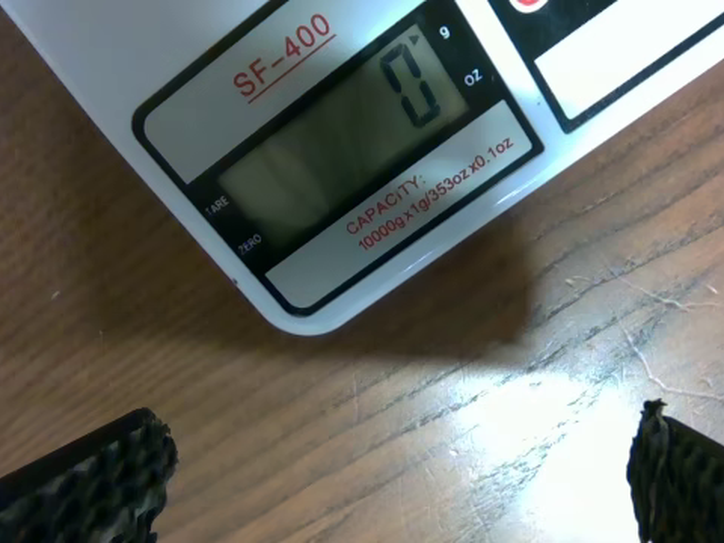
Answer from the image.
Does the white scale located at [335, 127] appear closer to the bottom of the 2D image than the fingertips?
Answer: no
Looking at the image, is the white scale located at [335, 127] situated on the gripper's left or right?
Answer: left
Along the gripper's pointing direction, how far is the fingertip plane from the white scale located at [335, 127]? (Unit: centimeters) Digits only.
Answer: 3.4
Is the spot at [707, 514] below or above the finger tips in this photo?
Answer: below
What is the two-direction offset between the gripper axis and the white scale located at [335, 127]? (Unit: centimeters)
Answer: left by 1.3 / up by 5.4
